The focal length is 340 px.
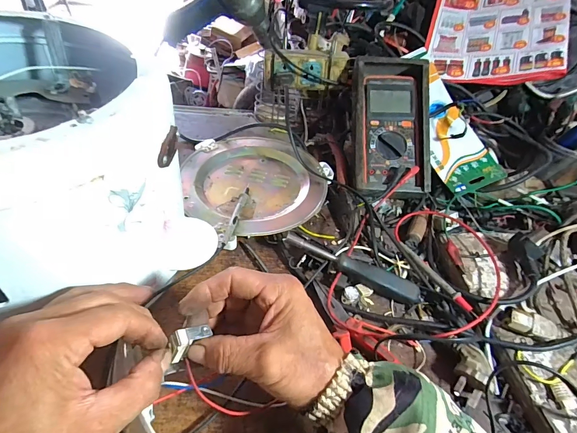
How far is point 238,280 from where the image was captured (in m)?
0.253

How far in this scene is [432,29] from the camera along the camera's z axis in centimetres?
65.4

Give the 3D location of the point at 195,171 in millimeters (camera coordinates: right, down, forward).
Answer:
(-136, -65, 494)

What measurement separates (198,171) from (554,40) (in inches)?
23.81

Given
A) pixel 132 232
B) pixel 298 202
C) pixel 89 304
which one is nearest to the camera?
pixel 89 304

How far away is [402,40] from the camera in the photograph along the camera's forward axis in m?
0.664

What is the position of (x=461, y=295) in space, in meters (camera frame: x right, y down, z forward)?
(0.193, 0.088, 0.377)

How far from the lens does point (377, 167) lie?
1.628ft

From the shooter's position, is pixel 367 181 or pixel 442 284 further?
pixel 367 181

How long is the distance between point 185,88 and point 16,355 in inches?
96.60

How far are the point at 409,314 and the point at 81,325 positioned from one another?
327 mm

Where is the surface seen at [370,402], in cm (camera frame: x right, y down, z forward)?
(5.3, 11.9, 21.7)

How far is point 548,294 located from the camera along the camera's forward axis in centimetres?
40.4

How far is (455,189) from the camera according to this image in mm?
505

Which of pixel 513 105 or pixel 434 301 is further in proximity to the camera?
pixel 513 105

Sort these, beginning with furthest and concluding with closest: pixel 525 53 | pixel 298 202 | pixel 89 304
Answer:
pixel 525 53 > pixel 298 202 > pixel 89 304

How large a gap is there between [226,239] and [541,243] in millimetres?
406

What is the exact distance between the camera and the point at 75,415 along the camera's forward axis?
17.9 centimetres

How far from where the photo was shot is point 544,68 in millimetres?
520

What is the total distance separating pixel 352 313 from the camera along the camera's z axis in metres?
0.375

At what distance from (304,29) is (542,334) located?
519mm

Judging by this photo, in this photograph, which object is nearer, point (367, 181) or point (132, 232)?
point (132, 232)

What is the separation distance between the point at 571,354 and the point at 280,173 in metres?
0.403
